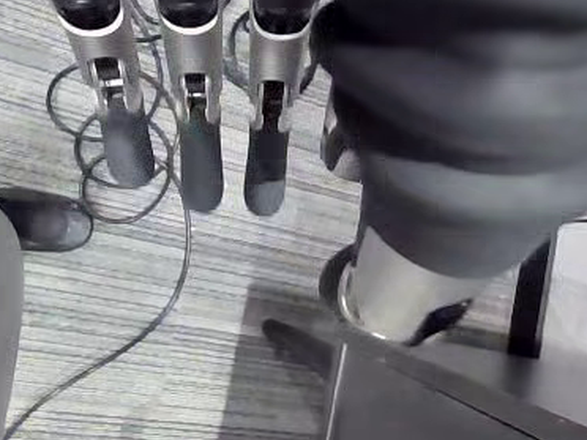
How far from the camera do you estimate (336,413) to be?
1.428ft

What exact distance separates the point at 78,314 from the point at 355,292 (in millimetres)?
508

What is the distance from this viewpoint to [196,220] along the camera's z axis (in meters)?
0.601

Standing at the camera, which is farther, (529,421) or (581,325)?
(581,325)

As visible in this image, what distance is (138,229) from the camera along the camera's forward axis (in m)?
0.568

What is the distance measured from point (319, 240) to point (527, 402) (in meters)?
0.411

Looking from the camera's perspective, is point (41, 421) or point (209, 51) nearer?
point (209, 51)

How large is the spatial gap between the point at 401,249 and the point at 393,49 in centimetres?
4.1

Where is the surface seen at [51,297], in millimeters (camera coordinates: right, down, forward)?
(-274, 87, 527)

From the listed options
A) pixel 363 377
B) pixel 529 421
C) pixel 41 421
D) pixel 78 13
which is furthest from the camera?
pixel 41 421

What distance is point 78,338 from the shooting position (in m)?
0.543

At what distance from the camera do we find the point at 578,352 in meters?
0.709

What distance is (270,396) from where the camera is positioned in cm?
64.8

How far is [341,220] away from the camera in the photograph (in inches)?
27.21

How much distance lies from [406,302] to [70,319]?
52.5 cm

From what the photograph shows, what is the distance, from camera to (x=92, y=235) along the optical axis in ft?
1.791

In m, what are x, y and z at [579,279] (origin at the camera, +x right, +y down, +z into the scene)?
(0.399, 0.080, 0.726)

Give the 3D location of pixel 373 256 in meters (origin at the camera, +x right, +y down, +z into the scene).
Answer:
(0.015, 0.007, 0.096)

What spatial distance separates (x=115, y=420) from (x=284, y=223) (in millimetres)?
314

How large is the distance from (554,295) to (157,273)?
574 mm

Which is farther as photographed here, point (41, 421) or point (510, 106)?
point (41, 421)

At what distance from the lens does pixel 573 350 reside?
0.716 metres

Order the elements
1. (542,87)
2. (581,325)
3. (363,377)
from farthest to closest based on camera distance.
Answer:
(581,325) → (363,377) → (542,87)
